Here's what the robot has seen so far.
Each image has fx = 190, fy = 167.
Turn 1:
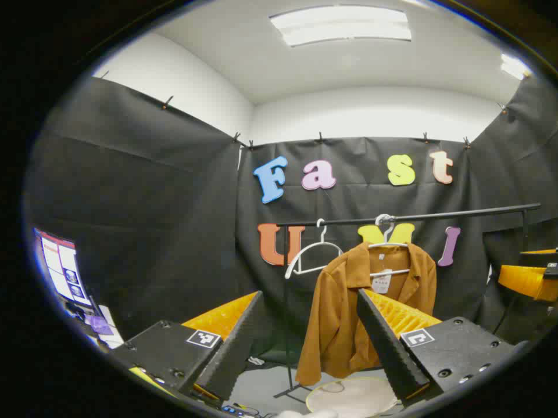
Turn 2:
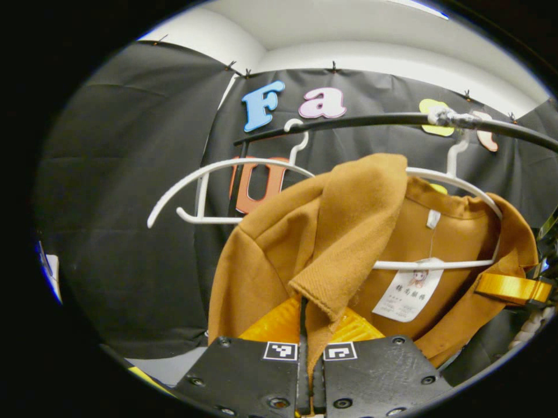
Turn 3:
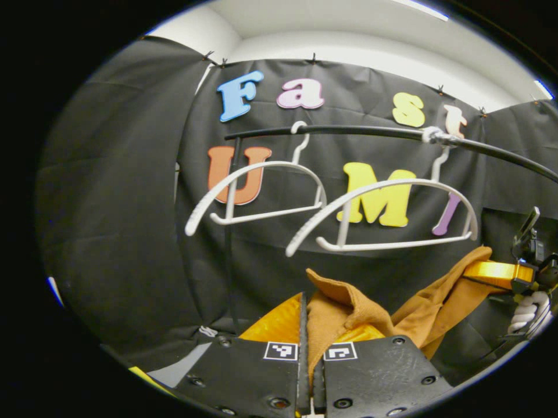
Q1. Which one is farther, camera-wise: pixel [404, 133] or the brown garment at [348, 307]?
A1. Pixel [404, 133]

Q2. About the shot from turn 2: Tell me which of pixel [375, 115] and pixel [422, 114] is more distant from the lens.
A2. Pixel [375, 115]

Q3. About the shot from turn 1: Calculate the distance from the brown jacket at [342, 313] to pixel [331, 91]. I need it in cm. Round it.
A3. 231 centimetres

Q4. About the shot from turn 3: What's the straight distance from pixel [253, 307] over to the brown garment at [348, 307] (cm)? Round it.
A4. 96 centimetres

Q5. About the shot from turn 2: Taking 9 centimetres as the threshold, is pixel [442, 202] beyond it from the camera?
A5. Yes

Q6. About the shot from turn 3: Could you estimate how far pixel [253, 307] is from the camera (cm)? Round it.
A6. 88 centimetres

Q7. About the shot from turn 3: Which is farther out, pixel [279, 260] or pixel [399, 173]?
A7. Pixel [279, 260]

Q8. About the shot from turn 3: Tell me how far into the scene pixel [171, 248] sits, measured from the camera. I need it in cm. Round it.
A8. 79 centimetres

